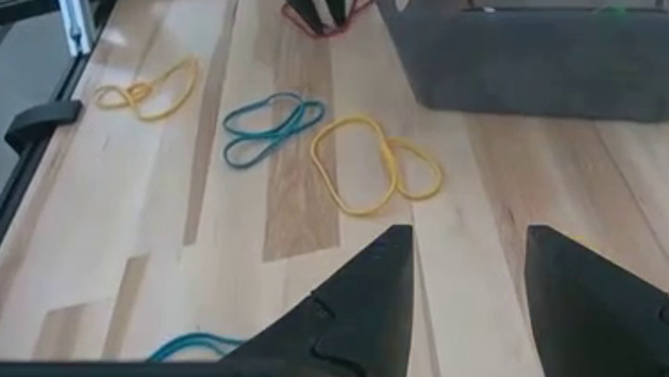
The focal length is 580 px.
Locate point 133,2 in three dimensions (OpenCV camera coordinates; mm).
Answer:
(-209, -197, 629)

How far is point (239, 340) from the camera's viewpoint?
0.312 metres

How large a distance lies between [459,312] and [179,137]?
25.8 centimetres

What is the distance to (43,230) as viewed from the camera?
1.361 ft

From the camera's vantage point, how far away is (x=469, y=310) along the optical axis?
11.13 inches

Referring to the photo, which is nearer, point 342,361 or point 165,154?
point 342,361

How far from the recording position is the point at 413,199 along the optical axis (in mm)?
340

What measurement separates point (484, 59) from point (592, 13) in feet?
0.222

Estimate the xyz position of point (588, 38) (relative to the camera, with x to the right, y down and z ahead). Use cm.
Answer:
(13.3, -7.9, 28.3)

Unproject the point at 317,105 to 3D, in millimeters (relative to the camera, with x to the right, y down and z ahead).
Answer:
(-11, -61, 424)

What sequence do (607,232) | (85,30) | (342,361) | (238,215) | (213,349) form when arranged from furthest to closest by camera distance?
(85,30), (238,215), (213,349), (607,232), (342,361)

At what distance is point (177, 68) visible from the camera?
1.678ft

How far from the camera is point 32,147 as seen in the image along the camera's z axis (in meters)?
0.488

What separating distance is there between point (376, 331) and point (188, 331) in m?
0.277

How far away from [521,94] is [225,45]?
0.286 m

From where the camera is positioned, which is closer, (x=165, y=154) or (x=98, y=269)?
(x=98, y=269)

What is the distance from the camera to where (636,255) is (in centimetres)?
27.3

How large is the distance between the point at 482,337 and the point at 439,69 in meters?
0.162

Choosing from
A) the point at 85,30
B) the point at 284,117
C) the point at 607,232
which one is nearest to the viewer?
the point at 607,232

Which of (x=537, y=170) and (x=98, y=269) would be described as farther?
(x=98, y=269)

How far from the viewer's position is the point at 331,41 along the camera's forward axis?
0.476 m

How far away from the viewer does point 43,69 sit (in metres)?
0.581

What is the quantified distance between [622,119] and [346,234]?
17.9 centimetres
